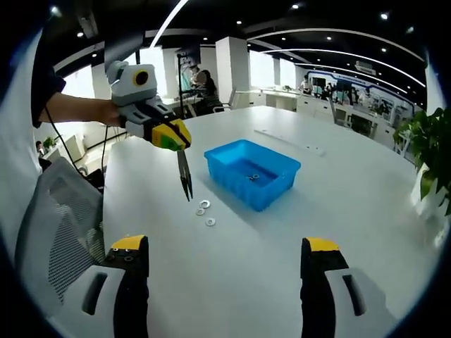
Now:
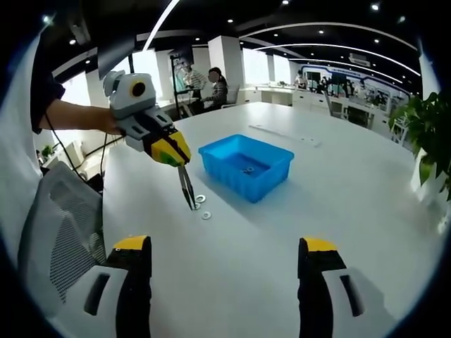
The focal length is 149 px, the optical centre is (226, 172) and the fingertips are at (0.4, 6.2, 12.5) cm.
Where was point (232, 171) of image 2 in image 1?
[238, 177]
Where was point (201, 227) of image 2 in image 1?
[204, 233]
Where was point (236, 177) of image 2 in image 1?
[241, 183]
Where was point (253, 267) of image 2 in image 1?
[256, 275]
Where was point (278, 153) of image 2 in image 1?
[285, 162]
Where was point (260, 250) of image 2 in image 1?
[263, 258]
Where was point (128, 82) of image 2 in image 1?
[132, 71]
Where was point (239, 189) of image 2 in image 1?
[245, 197]
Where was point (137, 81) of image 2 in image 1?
[140, 70]
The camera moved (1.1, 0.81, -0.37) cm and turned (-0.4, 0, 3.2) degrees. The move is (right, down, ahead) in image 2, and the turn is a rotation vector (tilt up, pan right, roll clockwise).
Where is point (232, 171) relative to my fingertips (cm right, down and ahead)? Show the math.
Same point in image 1: (238, 177)
Lens distortion: small
Corrected for the turn = (238, 177) rotated by (0.4, 0, -3.2) degrees = (238, 175)
Shift in x = 238 - 232 = 6 px, too small to triangulate
Depth by eye ~ 24.8 cm
Right of the camera = (x - centre x) * depth / focal length = (232 - 226) * 24.8 / 149 = 1.0 cm
Down from the camera = (y - centre y) * depth / focal length = (171 - 172) * 24.8 / 149 = -0.2 cm
From the fingertips = (right, down, depth) - fingertips = (1.0, -0.2, 24.8) - (0.4, 6.2, 12.5) = (0.6, -6.4, 12.3) cm
Between the fingers? no
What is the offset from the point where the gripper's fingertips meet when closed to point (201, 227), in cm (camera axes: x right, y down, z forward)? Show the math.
Same point in image 1: (204, 233)
Lens distortion: small
Corrected for the turn = (204, 233) rotated by (0.4, 0, -3.2) degrees = (207, 233)
Shift in x = 207 - 201 = 6 px, too small to triangulate
Depth by eye ~ 20.9 cm
Right of the camera ~ -3.7 cm
Down from the camera ~ 8.2 cm
From the fingertips = (right, down, depth) - fingertips = (-3.7, 8.2, 20.9) - (0.4, 6.2, 12.5) = (-4.1, 2.0, 8.4) cm
Between the fingers? no
